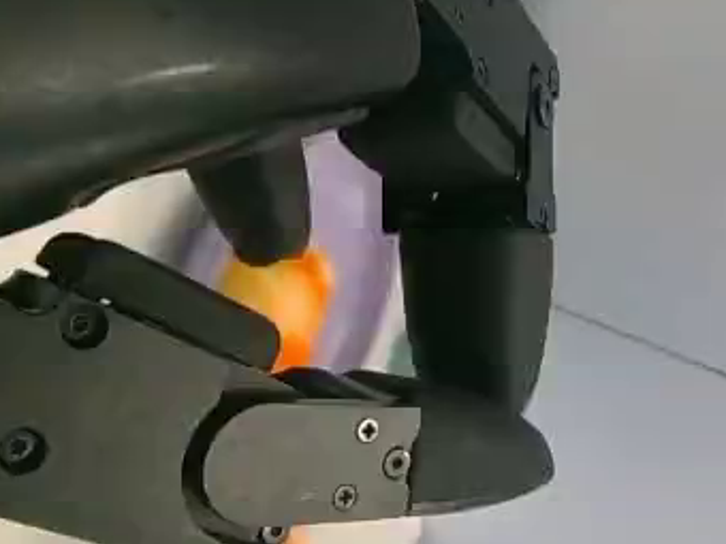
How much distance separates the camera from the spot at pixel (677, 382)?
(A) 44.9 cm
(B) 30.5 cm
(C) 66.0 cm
C
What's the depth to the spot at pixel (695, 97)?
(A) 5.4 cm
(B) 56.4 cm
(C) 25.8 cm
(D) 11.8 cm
B
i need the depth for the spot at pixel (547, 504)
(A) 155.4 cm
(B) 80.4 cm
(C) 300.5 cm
B
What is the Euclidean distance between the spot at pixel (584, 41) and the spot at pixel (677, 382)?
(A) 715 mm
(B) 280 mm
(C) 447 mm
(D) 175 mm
B
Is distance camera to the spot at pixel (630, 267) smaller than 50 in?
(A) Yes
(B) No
A
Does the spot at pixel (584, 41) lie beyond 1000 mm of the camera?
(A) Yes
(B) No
B
